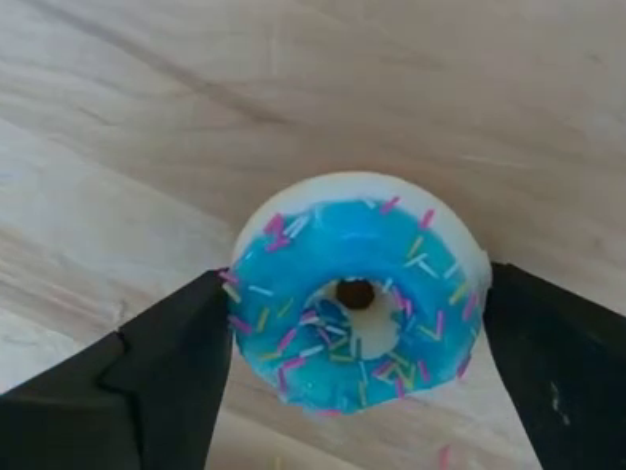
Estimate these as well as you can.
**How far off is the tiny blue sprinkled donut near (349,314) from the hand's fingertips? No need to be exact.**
0.01 m

